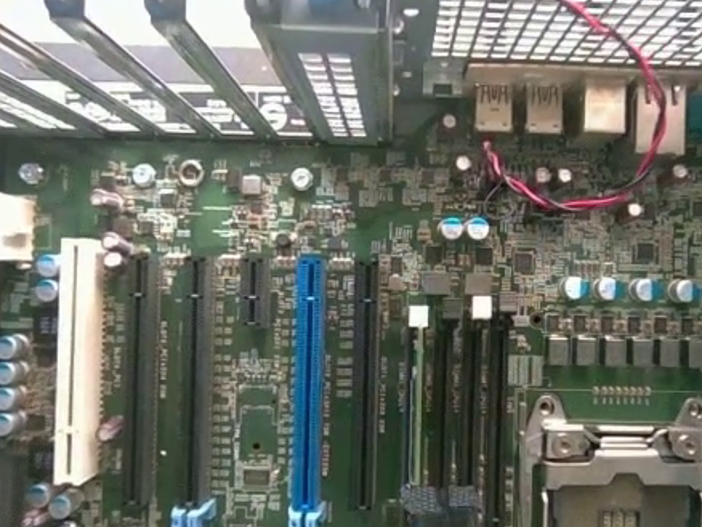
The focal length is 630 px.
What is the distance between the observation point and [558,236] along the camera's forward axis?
0.762ft

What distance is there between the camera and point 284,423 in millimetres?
237

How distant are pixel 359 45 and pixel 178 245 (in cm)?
13.1

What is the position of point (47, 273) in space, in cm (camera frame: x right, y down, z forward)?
(-10.9, 0.4, 23.6)

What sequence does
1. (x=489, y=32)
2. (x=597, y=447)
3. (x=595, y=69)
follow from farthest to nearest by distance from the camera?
(x=597, y=447) > (x=595, y=69) > (x=489, y=32)

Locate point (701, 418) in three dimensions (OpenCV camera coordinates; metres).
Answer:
(0.132, 0.059, 0.225)

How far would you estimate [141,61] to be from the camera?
160 mm

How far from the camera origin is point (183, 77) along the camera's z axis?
0.561 feet

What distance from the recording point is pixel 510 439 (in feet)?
0.755

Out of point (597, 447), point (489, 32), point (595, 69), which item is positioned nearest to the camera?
point (489, 32)

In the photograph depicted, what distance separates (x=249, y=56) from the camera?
0.501 ft

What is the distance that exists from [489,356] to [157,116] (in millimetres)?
142

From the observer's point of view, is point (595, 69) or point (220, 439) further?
point (220, 439)

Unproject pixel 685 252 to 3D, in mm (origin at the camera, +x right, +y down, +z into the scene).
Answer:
(127, -4, 229)

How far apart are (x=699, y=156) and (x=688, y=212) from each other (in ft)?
0.073

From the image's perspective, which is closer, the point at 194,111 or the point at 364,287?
the point at 194,111

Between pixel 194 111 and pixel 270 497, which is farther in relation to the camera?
pixel 270 497

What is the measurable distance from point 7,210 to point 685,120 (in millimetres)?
244

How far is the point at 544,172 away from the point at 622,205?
34 millimetres

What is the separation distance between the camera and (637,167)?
0.733 feet

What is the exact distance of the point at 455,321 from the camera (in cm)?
21.8

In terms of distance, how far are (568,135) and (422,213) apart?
0.197 feet

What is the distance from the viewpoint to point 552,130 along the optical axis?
218 mm
